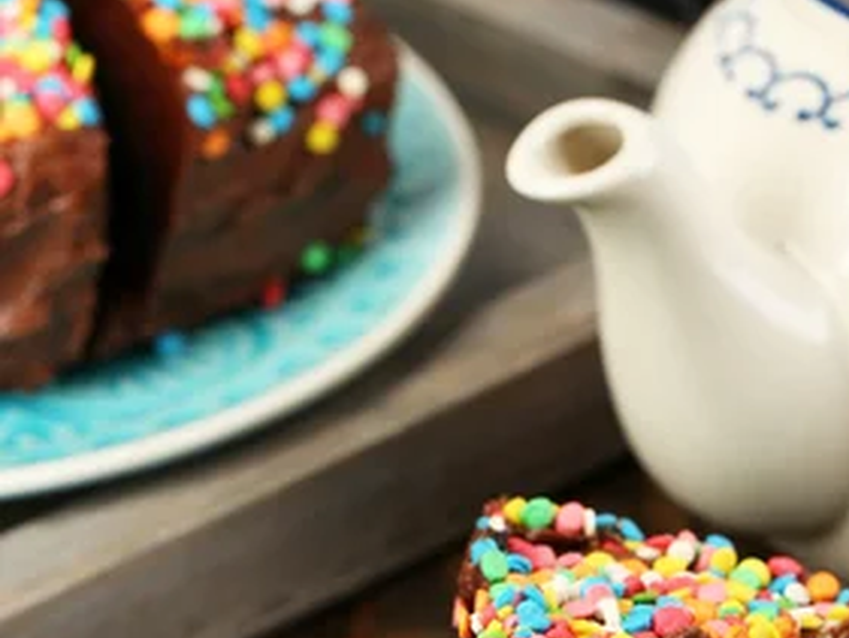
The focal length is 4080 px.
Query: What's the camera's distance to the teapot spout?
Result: 74cm
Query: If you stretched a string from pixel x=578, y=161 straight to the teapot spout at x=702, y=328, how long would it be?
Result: 4cm
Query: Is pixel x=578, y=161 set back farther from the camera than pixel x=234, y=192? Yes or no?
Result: no
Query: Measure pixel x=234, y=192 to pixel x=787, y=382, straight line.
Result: 15cm
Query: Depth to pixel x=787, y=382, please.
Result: 75cm
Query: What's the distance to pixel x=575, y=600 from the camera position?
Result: 67cm
